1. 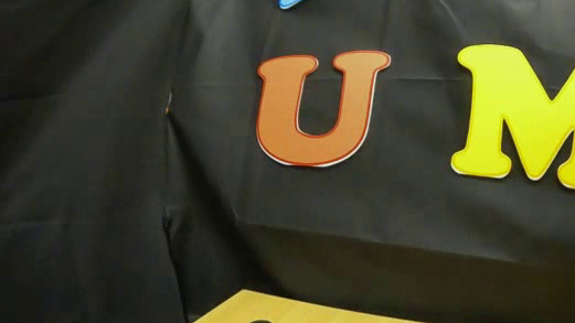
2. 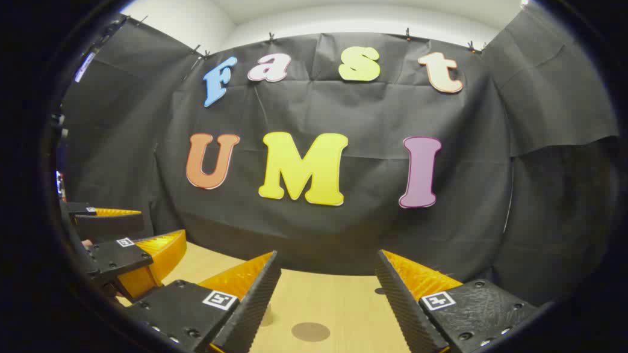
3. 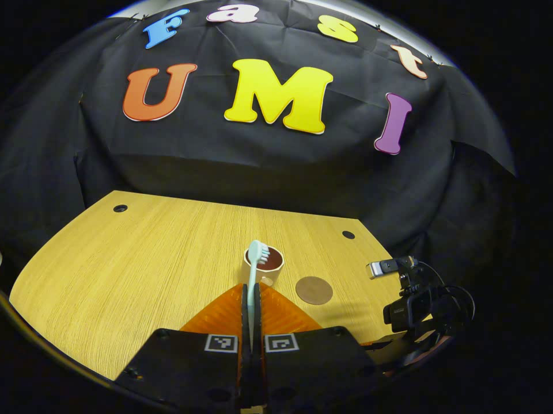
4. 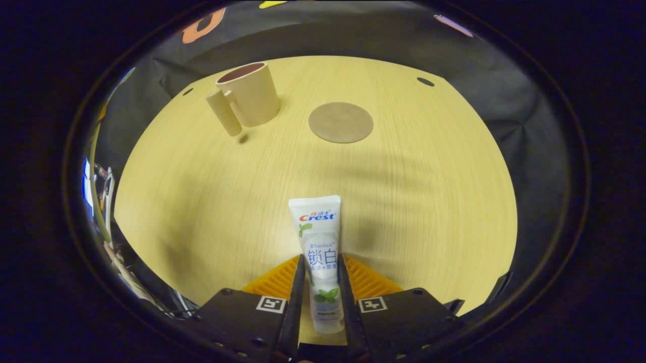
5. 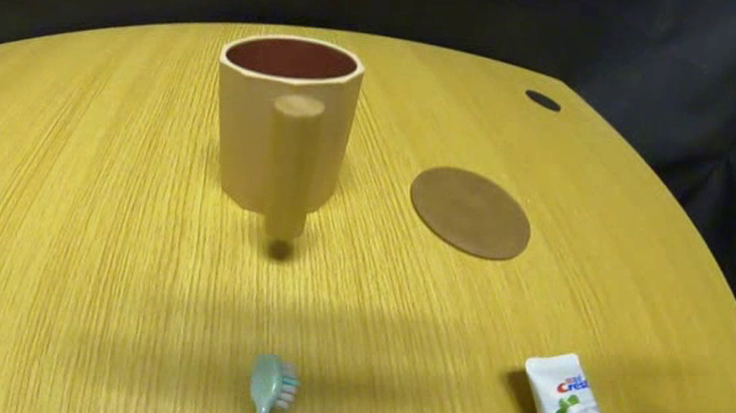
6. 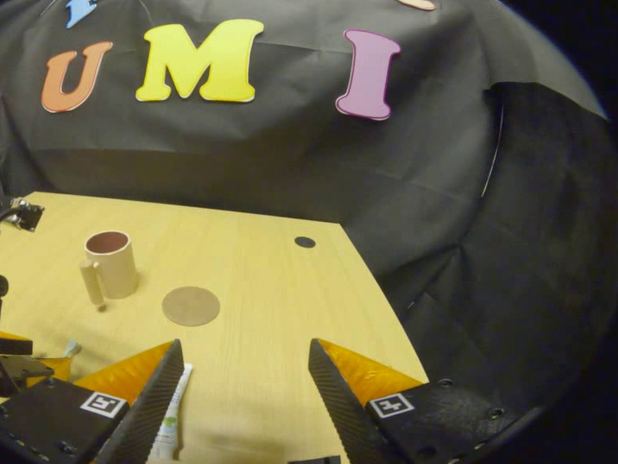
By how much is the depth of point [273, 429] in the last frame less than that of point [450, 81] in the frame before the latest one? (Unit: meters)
0.253 m
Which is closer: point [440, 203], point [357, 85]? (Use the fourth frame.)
Point [440, 203]
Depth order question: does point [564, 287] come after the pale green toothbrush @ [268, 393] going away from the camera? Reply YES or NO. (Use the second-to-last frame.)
YES
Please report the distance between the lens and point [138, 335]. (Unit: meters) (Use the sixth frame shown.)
0.260 m
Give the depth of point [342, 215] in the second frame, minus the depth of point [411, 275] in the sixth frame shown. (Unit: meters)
-0.198 m
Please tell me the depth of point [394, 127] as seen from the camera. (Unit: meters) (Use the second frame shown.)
0.620 m
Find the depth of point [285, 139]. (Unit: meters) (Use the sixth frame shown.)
0.634 m
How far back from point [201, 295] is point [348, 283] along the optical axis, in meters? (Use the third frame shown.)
0.110 m
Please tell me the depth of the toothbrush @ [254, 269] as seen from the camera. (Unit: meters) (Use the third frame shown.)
0.150 m
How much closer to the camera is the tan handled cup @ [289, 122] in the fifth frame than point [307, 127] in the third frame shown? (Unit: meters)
0.391 m
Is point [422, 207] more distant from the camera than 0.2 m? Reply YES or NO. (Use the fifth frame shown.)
YES
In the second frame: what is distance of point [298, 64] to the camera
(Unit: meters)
0.764 m
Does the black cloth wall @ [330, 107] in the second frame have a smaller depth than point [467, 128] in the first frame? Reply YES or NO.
NO
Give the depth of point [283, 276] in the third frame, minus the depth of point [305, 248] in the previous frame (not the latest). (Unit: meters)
0.149 m
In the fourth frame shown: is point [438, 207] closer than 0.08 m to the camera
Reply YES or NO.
NO
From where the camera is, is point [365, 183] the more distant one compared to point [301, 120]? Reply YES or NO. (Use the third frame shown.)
YES
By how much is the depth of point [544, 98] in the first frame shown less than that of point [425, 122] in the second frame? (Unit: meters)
0.102 m
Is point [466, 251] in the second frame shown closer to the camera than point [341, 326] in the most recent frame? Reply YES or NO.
NO
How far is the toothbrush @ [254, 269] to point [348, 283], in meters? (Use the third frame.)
0.332 m
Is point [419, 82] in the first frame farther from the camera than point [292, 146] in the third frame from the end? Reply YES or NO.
YES
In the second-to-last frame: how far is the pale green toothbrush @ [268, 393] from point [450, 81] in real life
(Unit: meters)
0.419 m
